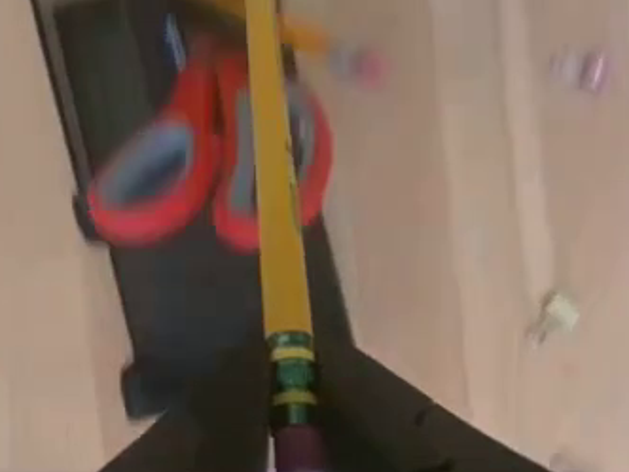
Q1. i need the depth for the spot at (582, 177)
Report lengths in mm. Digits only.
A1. 319

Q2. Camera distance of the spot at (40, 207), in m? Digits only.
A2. 0.30

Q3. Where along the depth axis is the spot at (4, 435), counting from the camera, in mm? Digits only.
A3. 300

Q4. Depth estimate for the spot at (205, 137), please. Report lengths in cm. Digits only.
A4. 18

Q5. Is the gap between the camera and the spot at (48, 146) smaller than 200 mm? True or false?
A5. false

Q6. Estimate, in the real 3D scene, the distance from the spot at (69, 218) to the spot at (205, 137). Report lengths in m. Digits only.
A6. 0.15

